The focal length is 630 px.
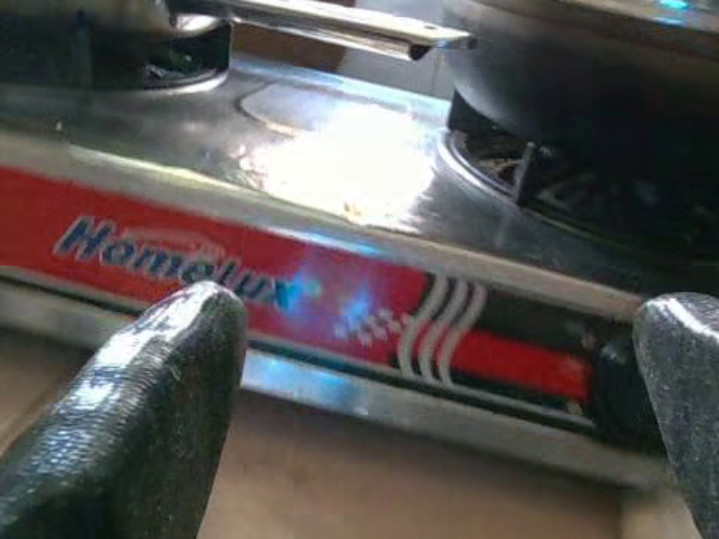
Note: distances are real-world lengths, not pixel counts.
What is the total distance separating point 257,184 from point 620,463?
7.78 inches

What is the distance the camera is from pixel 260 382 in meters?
0.269

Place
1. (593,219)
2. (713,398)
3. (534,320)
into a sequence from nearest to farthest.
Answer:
(713,398), (534,320), (593,219)

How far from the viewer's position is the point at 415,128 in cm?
44.7

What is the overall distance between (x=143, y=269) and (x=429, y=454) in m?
0.153

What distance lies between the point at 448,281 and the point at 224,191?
4.03 inches

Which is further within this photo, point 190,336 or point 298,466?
point 298,466

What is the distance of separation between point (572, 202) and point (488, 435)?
135 mm

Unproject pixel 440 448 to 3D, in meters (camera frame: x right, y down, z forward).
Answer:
(0.038, 0.084, 0.294)

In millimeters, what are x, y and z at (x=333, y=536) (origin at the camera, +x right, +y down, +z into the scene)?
(-10, 107, 249)

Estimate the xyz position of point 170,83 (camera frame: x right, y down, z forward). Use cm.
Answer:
(-11.9, -11.7, 40.4)

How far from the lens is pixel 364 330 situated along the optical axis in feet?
0.867

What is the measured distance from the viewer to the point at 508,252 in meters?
0.264

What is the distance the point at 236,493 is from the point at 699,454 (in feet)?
0.702

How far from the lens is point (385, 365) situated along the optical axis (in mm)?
265

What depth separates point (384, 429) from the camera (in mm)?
300

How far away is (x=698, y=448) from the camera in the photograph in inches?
3.16

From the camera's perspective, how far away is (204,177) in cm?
27.8

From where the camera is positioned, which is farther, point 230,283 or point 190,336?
point 230,283

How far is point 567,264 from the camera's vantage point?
0.265m

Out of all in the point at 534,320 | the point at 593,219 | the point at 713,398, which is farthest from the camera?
the point at 593,219

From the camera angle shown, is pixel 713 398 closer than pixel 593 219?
Yes

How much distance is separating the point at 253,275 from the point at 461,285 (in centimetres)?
8.8
